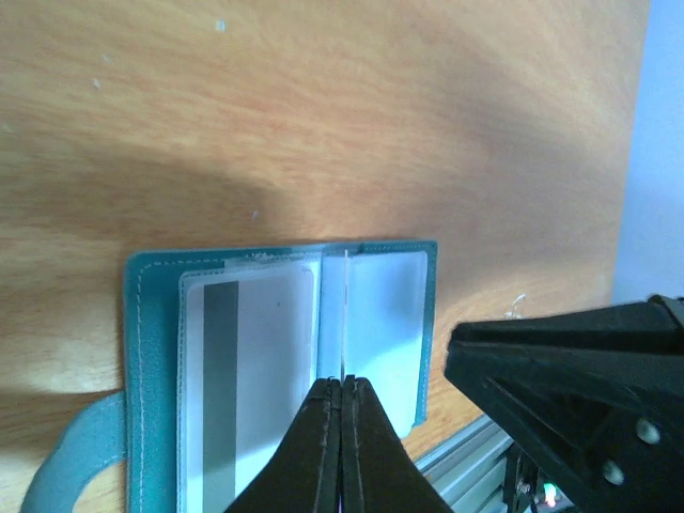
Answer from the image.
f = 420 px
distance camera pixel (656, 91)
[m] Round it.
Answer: 0.59 m
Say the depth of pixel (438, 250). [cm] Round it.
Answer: 24 cm
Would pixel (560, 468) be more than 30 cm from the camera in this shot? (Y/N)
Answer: N
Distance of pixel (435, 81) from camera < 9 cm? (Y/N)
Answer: N
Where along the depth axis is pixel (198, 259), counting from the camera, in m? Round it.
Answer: 0.13 m
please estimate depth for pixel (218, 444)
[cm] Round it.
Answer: 13 cm
